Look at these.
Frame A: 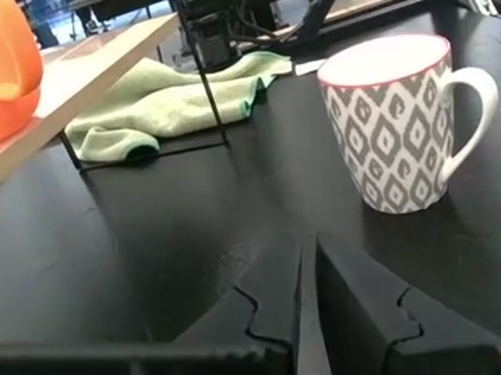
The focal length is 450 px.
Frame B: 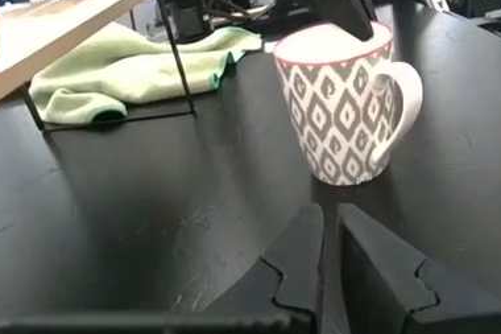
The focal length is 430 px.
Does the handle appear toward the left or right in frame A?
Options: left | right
right
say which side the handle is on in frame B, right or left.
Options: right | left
right
